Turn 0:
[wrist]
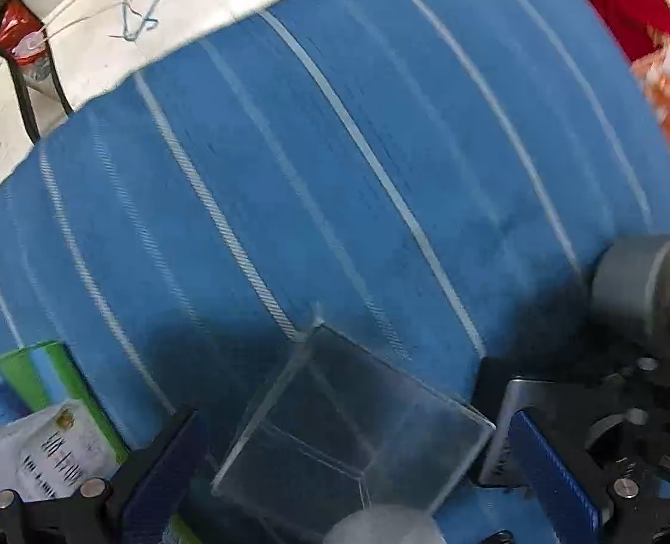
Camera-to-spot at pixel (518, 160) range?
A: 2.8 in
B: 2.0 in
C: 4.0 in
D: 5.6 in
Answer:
D
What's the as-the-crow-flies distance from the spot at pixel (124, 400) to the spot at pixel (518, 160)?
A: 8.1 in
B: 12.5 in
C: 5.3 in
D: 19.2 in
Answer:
A
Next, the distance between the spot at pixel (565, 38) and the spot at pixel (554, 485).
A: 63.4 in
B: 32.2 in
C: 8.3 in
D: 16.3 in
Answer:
C
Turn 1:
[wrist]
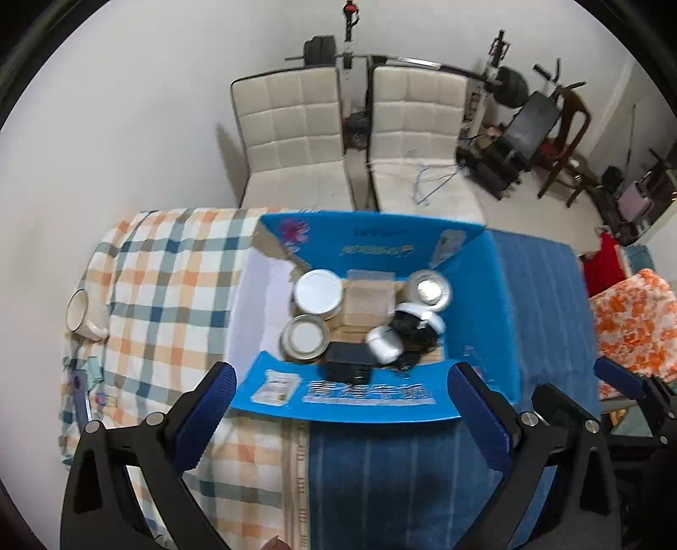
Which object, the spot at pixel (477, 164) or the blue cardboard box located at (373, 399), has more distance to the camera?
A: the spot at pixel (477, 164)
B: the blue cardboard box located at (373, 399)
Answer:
A
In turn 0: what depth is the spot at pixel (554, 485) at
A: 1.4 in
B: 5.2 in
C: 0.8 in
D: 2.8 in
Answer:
D
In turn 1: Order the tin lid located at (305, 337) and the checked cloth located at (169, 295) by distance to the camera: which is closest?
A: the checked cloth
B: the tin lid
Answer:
B
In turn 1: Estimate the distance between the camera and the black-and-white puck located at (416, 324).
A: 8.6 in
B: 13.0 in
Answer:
B
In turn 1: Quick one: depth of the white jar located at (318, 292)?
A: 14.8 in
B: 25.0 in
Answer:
A
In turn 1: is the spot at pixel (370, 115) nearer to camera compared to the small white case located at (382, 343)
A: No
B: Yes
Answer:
A
